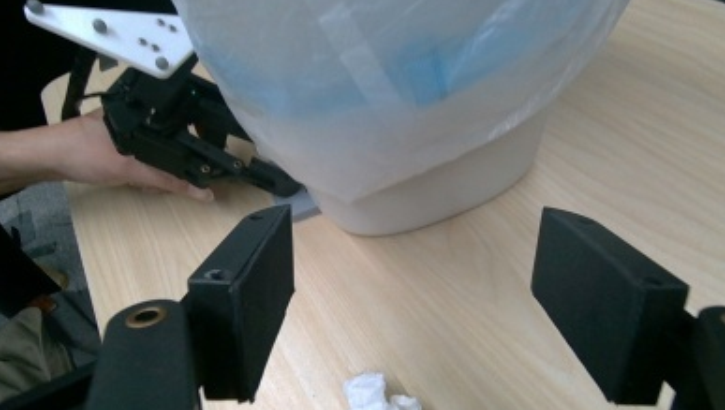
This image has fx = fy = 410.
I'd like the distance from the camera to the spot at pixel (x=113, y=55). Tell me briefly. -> It's roughly 22.3 centimetres from the lens.
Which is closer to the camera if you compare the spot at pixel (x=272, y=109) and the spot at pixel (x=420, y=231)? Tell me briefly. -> It looks like the spot at pixel (x=272, y=109) is nearer.
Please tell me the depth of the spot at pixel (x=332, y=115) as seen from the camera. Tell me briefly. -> Close to 17.0 centimetres.
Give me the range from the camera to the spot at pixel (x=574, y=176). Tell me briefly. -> Maybe 29.5 centimetres.
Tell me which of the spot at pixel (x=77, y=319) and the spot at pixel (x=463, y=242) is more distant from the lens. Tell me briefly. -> It's the spot at pixel (x=77, y=319).
